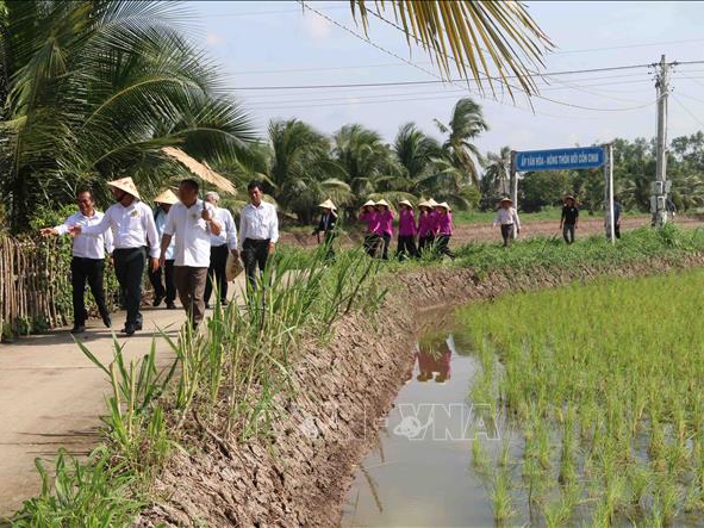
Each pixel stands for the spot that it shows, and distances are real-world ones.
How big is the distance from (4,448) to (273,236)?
5.06 metres

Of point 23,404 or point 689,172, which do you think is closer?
point 23,404

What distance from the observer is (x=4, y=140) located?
26.5 ft

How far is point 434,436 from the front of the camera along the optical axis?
600cm

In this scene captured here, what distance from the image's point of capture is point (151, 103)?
9.46m

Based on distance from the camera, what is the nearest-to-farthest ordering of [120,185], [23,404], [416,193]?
[23,404], [120,185], [416,193]

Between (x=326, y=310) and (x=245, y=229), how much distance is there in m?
2.33

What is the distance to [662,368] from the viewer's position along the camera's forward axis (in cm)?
716

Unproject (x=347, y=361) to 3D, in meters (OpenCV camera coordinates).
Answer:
(-0.04, 0.80, 6.63)

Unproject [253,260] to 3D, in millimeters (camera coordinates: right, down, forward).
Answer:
(-1079, -39, 8833)

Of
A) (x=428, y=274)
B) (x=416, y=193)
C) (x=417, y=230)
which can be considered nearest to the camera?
(x=428, y=274)

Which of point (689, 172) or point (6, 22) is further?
point (689, 172)

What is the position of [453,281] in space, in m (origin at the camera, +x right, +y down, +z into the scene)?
(1.73, 0.30, 13.77)

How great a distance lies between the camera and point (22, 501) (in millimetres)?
3260

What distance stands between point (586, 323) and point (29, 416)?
22.5 ft

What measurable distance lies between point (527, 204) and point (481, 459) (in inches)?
1952

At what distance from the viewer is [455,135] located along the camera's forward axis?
3147 centimetres

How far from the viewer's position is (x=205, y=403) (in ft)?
13.7

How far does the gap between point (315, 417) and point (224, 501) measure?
1.70 m

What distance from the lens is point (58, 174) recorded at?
8600 millimetres

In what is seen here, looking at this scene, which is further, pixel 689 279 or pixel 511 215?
pixel 511 215

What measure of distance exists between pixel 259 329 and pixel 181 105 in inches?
203

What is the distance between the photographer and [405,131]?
2924cm
